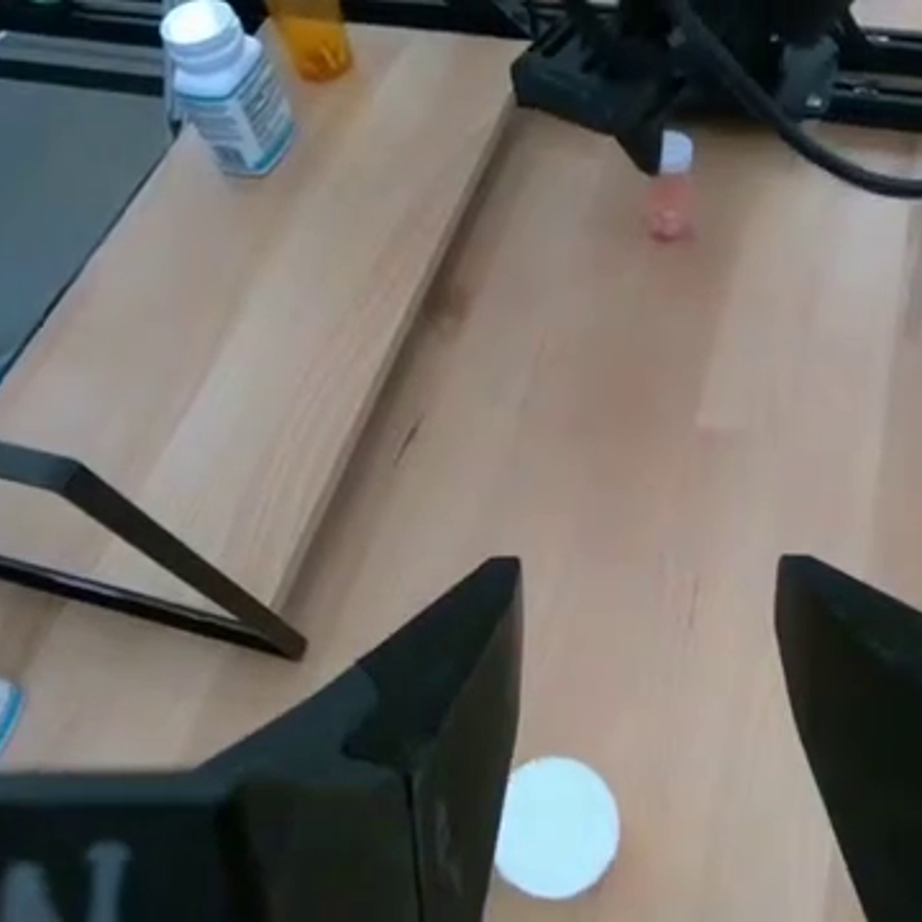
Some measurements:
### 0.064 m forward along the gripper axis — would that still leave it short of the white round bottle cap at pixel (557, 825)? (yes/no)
Yes.

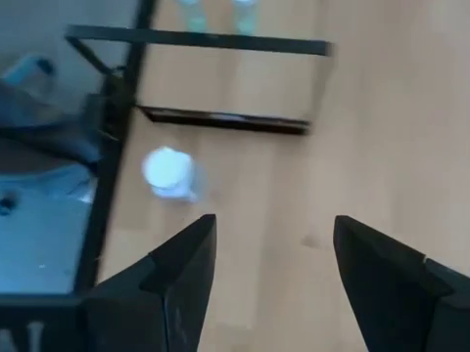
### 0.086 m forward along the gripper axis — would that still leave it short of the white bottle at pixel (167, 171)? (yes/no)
Yes.

